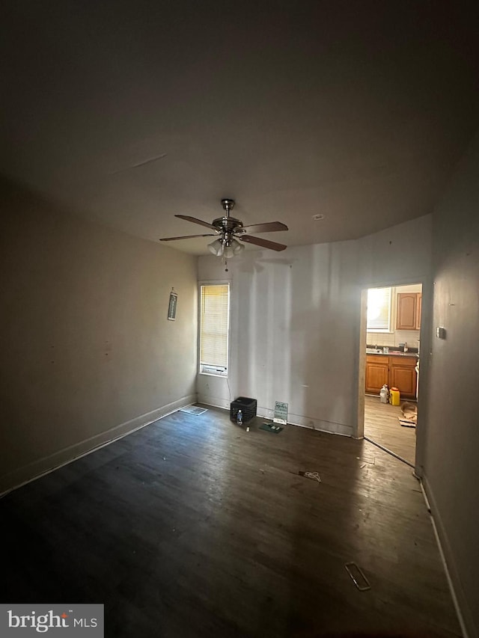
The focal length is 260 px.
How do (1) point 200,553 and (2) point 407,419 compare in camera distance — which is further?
(2) point 407,419

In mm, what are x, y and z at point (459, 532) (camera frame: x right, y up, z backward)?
(1350, -1307, -1589)

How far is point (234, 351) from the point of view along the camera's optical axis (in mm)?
4535

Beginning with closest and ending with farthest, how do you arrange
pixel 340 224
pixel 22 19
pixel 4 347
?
pixel 22 19 → pixel 4 347 → pixel 340 224

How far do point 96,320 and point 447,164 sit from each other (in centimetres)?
364

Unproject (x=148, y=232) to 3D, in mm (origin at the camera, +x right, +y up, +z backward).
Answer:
(-1209, 1145, -3449)

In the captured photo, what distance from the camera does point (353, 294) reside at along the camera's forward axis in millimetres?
3557

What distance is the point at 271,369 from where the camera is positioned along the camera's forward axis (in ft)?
13.8

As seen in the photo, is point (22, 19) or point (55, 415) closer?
point (22, 19)

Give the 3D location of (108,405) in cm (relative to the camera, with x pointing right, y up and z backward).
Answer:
(-170, -112, -336)

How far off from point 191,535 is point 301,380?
248 cm

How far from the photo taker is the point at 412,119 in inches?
53.8

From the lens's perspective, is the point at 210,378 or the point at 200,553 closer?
the point at 200,553

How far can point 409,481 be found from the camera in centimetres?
266

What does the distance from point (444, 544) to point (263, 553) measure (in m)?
1.28

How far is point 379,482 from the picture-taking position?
2641 millimetres

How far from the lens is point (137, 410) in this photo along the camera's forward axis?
3779 mm

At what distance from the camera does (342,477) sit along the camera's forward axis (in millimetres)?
2721

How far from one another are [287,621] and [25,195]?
12.4ft

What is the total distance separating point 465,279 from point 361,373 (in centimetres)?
208

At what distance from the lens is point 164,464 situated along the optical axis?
2893 millimetres

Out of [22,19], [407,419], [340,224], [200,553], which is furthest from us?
[407,419]

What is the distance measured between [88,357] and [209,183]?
2.44 metres
